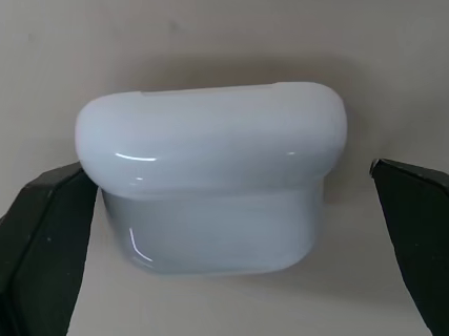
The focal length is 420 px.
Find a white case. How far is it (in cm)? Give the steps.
Location: (210, 176)
Edges: (99, 188), (327, 174)
Size in pixels = √((327 - 99)² + (188 - 174)²) = 228 px
Actual size ≈ 4.4 cm
Depth = focal length × actual size / size in pixels = 420 × 4.4 / 228 = 8.1 cm
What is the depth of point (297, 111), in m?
0.074
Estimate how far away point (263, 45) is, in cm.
8.7
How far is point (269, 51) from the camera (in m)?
0.087
